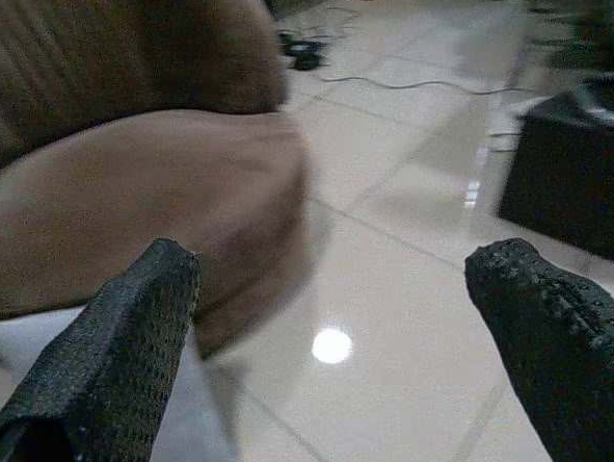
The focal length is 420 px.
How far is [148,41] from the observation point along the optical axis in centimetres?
92.4

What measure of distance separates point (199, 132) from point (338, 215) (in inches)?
19.03

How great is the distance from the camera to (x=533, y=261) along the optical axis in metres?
0.088

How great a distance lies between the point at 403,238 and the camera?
110.8 centimetres

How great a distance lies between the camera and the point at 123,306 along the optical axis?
2.70 inches

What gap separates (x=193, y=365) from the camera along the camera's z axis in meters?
0.633

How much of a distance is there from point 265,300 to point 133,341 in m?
0.838

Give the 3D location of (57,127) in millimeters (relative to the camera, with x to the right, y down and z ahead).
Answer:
(-539, -224, 911)

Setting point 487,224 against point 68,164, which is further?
point 487,224

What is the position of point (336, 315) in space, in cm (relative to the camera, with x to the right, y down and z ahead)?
(6.4, 18.8, 94.5)

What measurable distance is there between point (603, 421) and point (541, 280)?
0.079 feet

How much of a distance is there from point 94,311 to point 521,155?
3.573 ft

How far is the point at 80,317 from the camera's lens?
0.077 meters

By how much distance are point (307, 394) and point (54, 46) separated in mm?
867

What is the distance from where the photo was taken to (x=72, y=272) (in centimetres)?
61.0

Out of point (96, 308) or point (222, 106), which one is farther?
point (222, 106)

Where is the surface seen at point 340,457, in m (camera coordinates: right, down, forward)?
(0.057, 0.388, 0.730)

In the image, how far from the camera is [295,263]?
96.1 centimetres

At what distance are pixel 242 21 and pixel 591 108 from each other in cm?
73.6

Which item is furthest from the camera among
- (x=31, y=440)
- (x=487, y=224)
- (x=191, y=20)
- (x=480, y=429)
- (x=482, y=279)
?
(x=487, y=224)

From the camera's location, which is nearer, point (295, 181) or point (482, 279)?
point (482, 279)

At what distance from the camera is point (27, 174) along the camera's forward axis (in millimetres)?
809

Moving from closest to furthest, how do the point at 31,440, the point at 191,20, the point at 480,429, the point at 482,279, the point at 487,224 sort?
the point at 31,440, the point at 482,279, the point at 480,429, the point at 191,20, the point at 487,224
